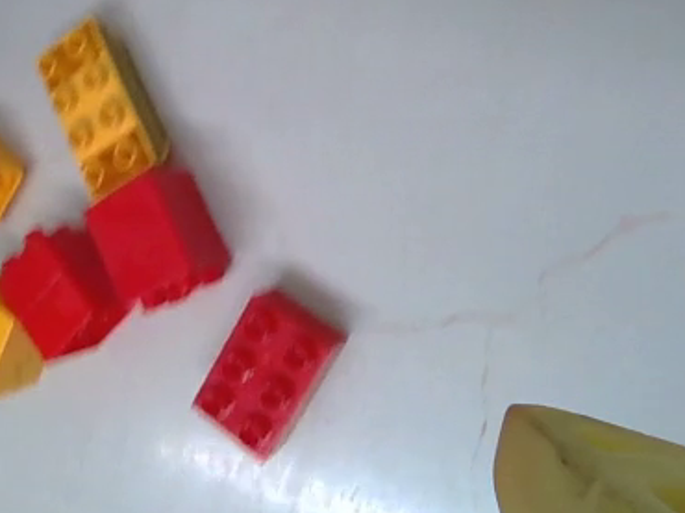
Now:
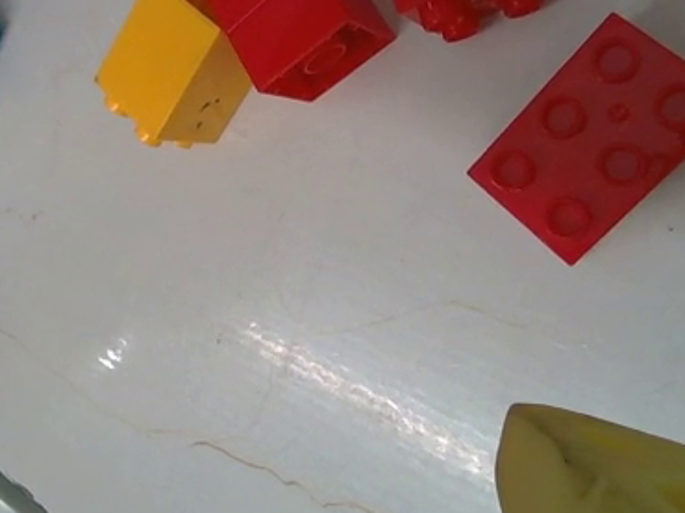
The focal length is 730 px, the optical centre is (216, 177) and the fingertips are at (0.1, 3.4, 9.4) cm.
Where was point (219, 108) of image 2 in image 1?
[28, 365]
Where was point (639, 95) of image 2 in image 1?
[278, 345]
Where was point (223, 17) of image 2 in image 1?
[15, 307]
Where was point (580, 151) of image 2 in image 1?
[252, 384]
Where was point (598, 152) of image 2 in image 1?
[263, 383]
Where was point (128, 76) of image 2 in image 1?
out of view
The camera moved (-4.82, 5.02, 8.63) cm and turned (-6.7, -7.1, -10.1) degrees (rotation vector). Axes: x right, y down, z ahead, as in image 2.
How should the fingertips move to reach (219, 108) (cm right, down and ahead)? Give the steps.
In image 1: (28, 365)
Lens distortion: small
With the camera's turn undone = (28, 365) rotated by (6.7, 7.1, 10.1) degrees = (103, 247)
Disparity in y = 247 - 108 = 139 px
Pixels from centre = 247 - 177 = 70 px
Depth = (focal length × move down - pixels from centre × move ahead) / disparity = (730 × 5.02 - 70 × 8.63) / 139 = (3664.6 - 604.1) / 139 = 3060.5 / 139 = 22.0 cm
Right of the camera = (x - centre x) × depth / focal length = (219 - 216) × 22.0 / 730 = 0.1 cm
Down from the camera = (y - centre y) × depth / focal length = (108 - 177) × 22.0 / 730 = -2.1 cm
From the fingertips = (right, down, depth) - fingertips = (0.1, -2.1, 22.0) - (0.1, 3.4, 9.4) = (0.0, -5.5, 12.6) cm
Between the fingers? no
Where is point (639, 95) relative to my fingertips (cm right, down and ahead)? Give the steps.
In image 1: (278, 345)
Lens distortion: small
With the camera's turn undone = (278, 345) rotated by (6.7, 7.1, 10.1) degrees = (345, 275)
Disparity in x = 345 - 639 = -294 px
Pixels from centre = 345 - 216 = 129 px
Depth = (focal length × move right - pixels from centre × move ahead) / disparity = (730 × (-4.82) - 129 × 8.63) / (-294) = (-3518.6 - 1113.27) / (-294) = -4631.87 / (-294) = 15.8 cm
Right of the camera = (x - centre x) × depth / focal length = (639 - 216) × 15.8 / 730 = 9.2 cm
Down from the camera = (y - centre y) × depth / focal length = (95 - 177) × 15.8 / 730 = -1.8 cm
From the fingertips = (right, down, depth) - fingertips = (9.2, -1.8, 15.8) - (0.1, 3.4, 9.4) = (9.1, -5.2, 6.4) cm
Between the fingers? no
